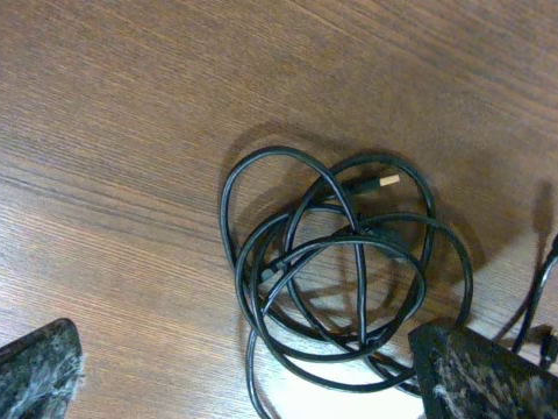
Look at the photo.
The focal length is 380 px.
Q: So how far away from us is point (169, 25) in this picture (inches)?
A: 8.5 in
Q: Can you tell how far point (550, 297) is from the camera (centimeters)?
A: 30.7 cm
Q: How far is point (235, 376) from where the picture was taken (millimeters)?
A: 295 mm
